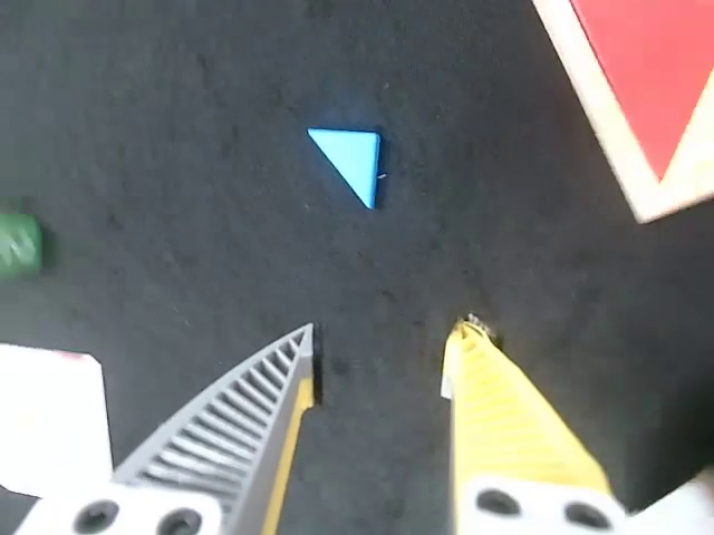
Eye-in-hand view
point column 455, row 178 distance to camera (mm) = 231
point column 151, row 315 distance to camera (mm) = 298
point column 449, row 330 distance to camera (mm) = 242
